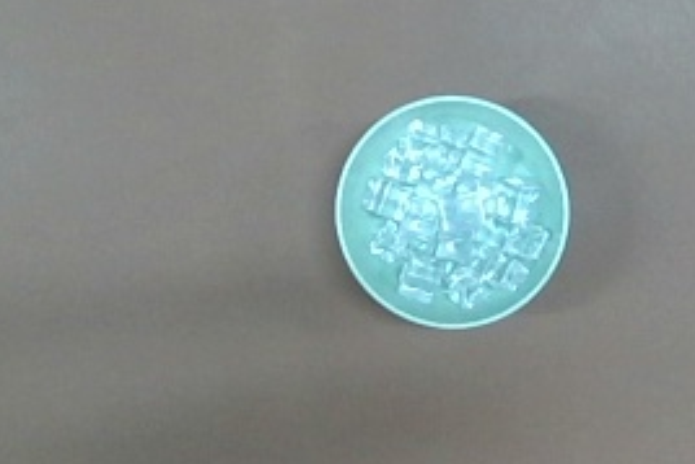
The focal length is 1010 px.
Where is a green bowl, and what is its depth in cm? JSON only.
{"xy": [452, 200], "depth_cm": 60.7}
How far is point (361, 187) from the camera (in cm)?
60.0
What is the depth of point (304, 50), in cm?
62.2
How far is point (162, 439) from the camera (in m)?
0.66
